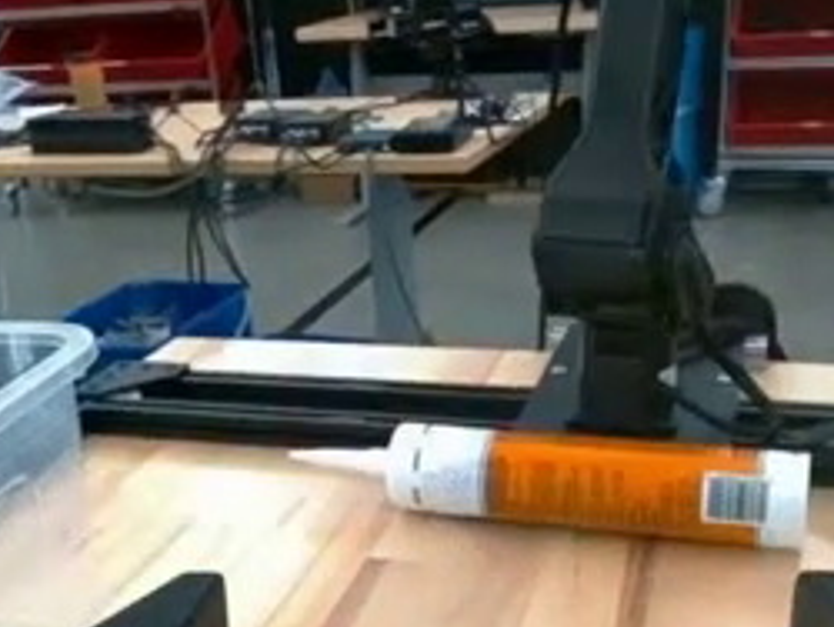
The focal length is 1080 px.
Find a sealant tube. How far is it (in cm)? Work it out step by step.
Location: (665, 491)
Endpoints: (547, 526), (554, 440)
Span in the image = √((554 - 547)² + (526 - 440)²) = 86 px
Actual span ≈ 4.5 cm
Depth = focal length · actual span / span in the image = 1080 · 4.5 / 86 = 56.5 cm
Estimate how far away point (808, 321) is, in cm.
316.9
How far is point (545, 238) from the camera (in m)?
0.584
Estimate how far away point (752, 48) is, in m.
4.236
